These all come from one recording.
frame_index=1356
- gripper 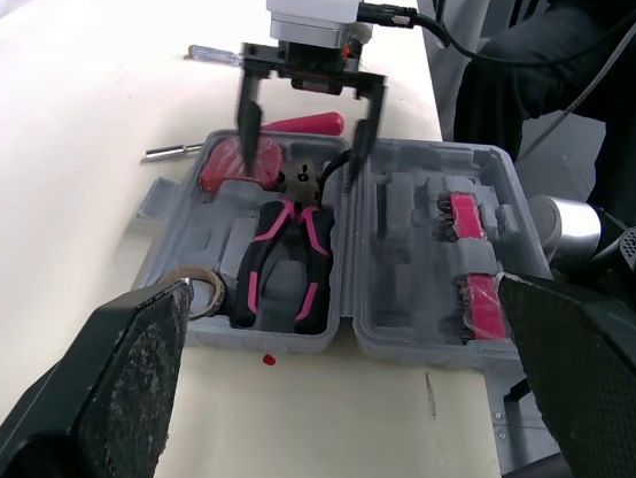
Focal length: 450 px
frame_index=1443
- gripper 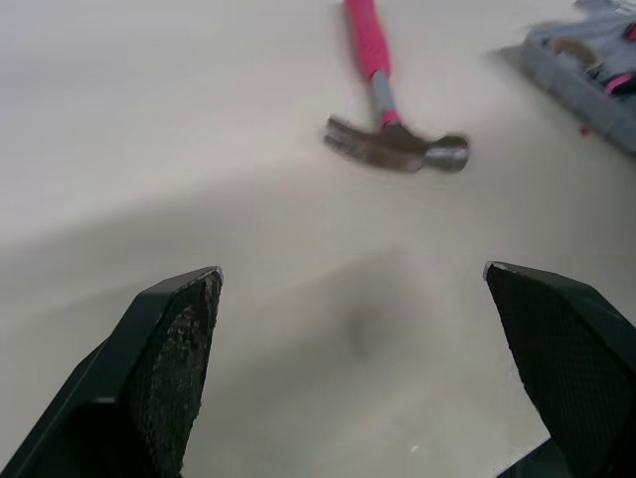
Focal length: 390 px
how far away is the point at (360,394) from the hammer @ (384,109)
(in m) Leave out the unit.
0.149
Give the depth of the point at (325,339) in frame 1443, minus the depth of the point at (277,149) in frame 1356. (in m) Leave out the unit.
-0.223
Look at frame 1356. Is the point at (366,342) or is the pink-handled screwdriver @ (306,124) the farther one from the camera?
pink-handled screwdriver @ (306,124)
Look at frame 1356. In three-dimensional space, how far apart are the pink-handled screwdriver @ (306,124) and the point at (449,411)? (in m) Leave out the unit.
0.267
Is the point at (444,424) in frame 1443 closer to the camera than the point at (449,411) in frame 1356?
Yes.
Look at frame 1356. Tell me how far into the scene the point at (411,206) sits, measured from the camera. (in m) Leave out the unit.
0.319
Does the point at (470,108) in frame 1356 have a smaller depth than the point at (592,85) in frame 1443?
No.
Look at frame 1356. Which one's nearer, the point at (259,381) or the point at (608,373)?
point at (608,373)
